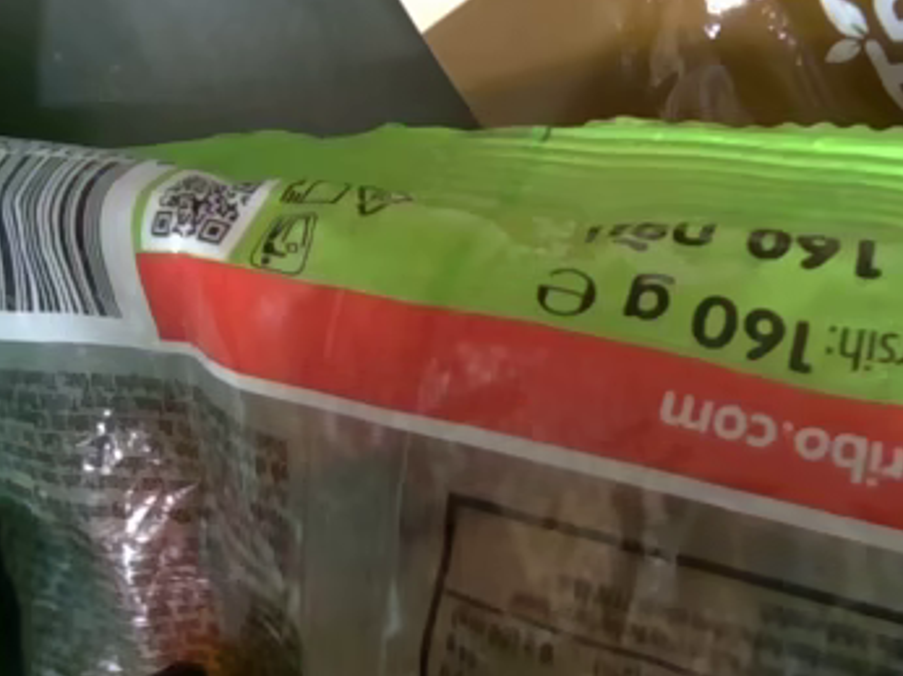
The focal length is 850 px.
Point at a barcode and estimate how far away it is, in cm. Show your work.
Pixel: (19, 191)
Endpoints: (26, 313), (35, 146)
Span in pixels = sqrt((35 - 26)^2 + (313 - 146)^2) = 167 px
True span ≈ 1.8 cm
Distance = focal length * true span / span in pixels = 850 * 1.8 / 167 = 9.2 cm
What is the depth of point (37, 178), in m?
0.088
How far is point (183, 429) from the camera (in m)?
0.086
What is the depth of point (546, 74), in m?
0.101
